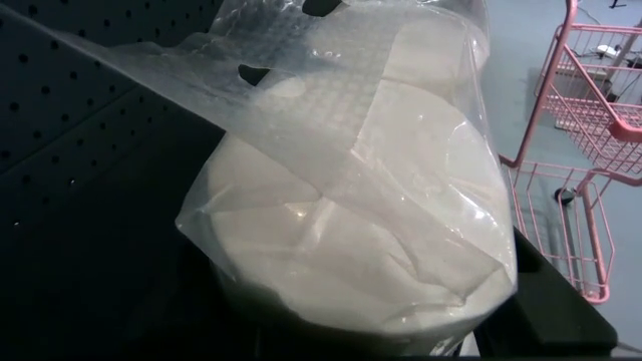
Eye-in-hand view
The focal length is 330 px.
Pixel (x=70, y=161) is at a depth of 31.0 cm.
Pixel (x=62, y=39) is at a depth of 26.5 cm.
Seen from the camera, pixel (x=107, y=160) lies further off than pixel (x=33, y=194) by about 5.1 cm.
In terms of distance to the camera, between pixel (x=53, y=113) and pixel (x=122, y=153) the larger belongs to pixel (x=122, y=153).
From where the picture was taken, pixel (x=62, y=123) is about 29.5 cm away.
